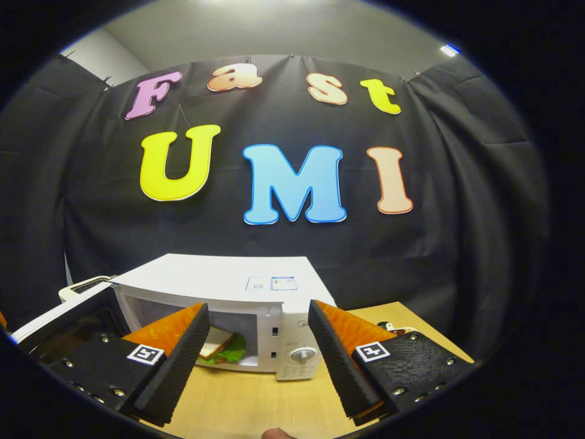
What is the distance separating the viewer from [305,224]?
63.1cm

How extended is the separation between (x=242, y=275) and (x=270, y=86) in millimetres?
802

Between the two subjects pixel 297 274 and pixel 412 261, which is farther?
pixel 412 261

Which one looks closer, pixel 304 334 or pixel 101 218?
pixel 304 334

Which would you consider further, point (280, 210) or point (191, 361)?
point (280, 210)

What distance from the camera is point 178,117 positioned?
1.868 ft

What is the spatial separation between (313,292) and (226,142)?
0.59m

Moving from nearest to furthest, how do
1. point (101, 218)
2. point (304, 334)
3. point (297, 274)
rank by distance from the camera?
point (304, 334) → point (297, 274) → point (101, 218)

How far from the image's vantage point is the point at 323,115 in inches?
25.95

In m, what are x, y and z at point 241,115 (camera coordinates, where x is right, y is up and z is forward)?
(-0.170, 0.440, 0.611)

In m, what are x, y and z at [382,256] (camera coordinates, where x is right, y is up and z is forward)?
(0.336, -0.148, 0.656)

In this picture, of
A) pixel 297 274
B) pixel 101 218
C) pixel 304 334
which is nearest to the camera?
pixel 304 334

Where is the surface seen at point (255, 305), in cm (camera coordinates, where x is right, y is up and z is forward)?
(-5.0, -14.2, 25.3)

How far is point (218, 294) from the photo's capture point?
0.859 ft

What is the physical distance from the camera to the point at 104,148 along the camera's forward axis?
20.16 inches

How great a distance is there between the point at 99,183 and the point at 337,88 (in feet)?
3.81

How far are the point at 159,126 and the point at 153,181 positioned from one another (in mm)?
274

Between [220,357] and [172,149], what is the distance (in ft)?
2.41

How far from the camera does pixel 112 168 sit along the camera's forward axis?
1.703 ft

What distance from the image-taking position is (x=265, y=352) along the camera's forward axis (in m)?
0.27

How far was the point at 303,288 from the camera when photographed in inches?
12.42

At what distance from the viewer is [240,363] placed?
0.898 feet

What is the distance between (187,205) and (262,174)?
0.903 ft
